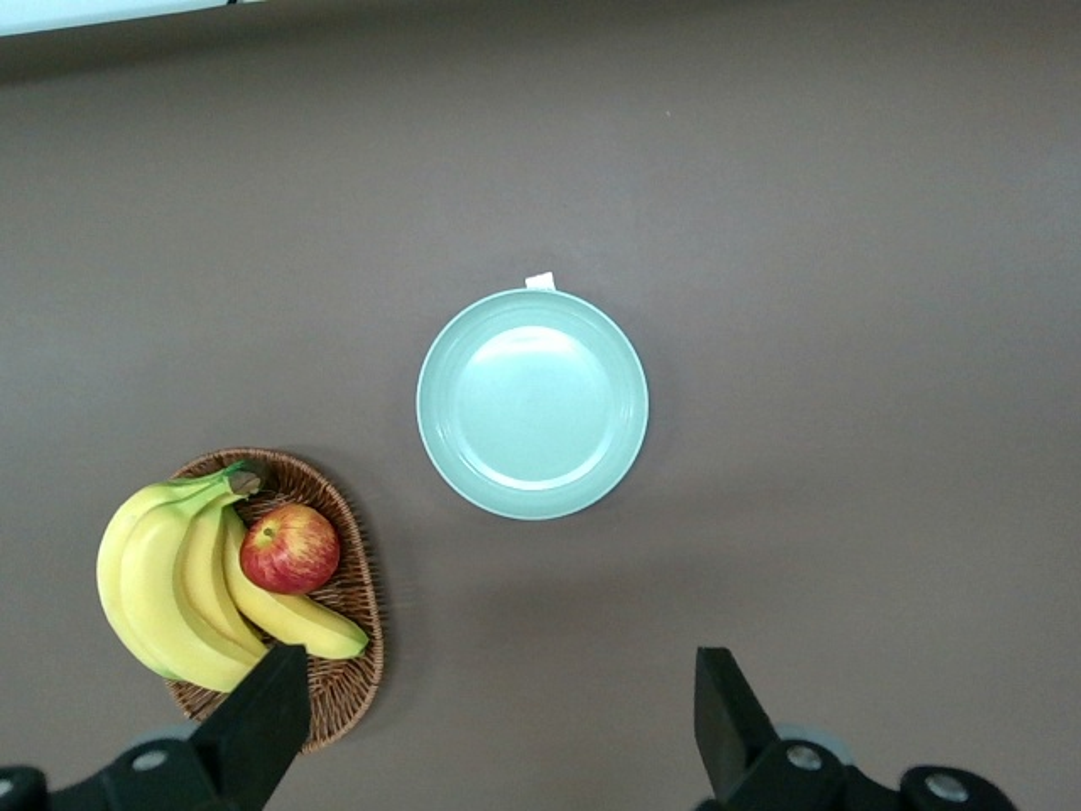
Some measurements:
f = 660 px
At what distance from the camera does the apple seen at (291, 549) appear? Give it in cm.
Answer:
The apple seen at (291, 549) sits 53.0 cm from the camera.
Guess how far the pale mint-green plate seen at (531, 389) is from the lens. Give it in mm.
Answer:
From where the picture was taken, the pale mint-green plate seen at (531, 389) is about 576 mm away.
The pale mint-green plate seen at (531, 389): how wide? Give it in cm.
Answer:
Measured across, the pale mint-green plate seen at (531, 389) comes to 19.6 cm.
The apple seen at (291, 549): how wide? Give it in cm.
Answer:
The apple seen at (291, 549) has a width of 7.4 cm.
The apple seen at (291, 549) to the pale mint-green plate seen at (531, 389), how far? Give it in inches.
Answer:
A straight line from the apple seen at (291, 549) to the pale mint-green plate seen at (531, 389) would be 9.4 in long.
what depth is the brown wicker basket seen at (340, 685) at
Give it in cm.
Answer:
Seen from the camera, the brown wicker basket seen at (340, 685) lies at a depth of 59.3 cm.
